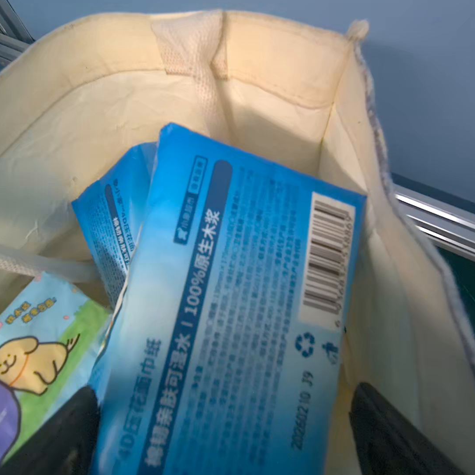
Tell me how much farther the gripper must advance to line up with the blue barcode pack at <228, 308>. 16 millimetres
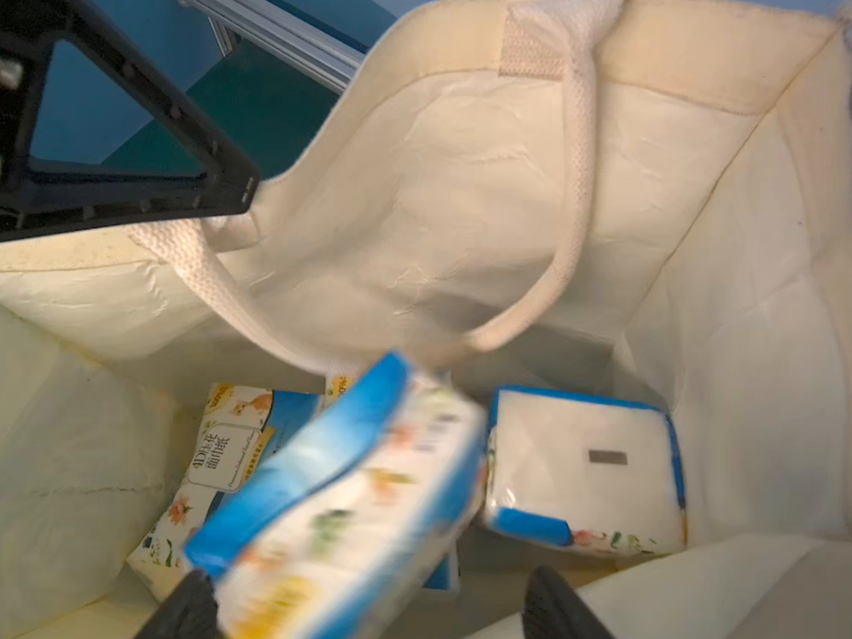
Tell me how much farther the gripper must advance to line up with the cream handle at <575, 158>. 143 millimetres
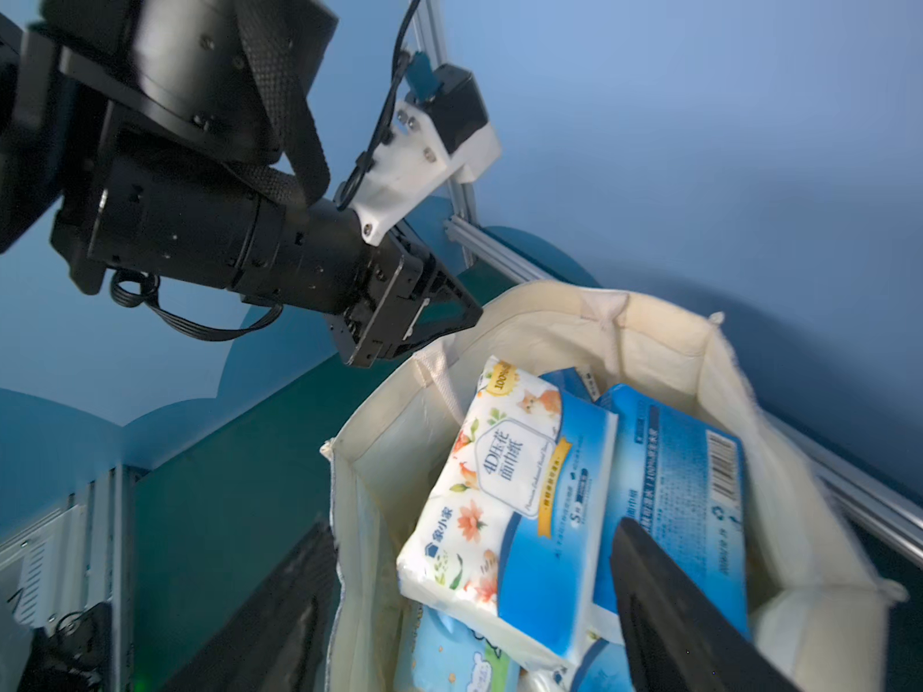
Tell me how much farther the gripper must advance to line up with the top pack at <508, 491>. 91 millimetres
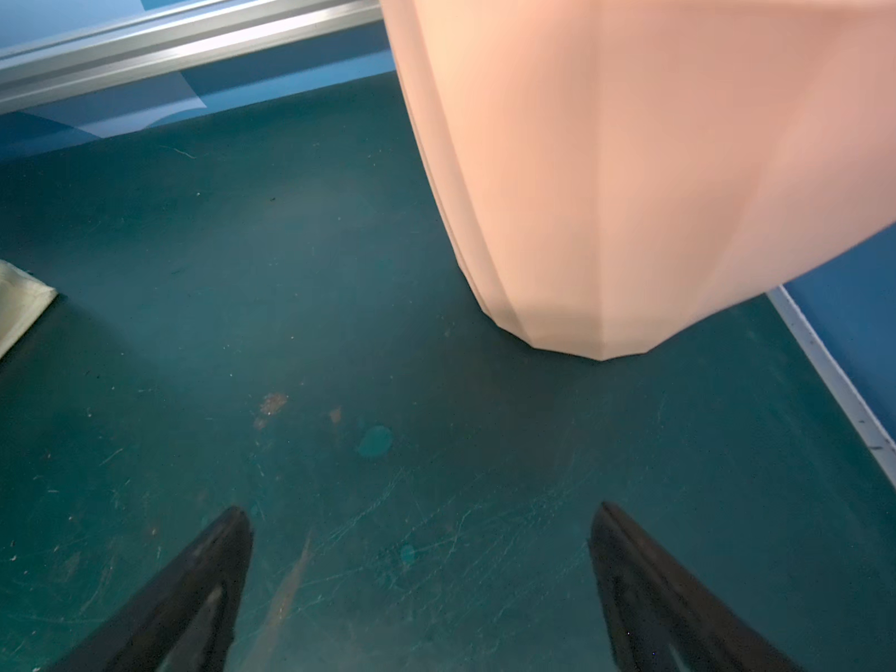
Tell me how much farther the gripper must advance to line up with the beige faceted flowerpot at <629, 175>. 36 millimetres
